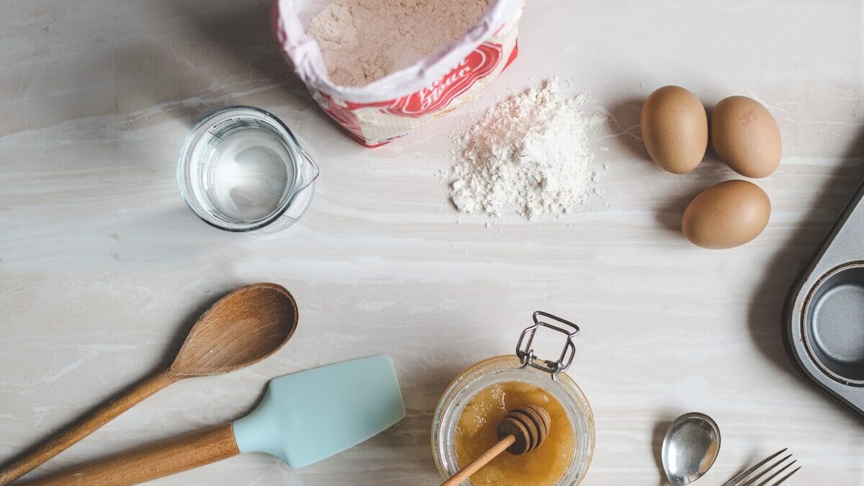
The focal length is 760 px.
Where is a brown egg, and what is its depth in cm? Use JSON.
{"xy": [726, 214], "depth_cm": 43.6}
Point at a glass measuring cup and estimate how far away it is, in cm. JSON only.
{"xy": [245, 172], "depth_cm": 46.9}
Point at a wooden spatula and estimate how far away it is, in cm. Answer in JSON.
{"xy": [271, 426], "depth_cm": 46.3}
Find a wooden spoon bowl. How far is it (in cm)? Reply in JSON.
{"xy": [237, 332], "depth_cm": 47.0}
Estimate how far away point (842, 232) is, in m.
0.46
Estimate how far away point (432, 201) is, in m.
0.47
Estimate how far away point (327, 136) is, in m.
0.47
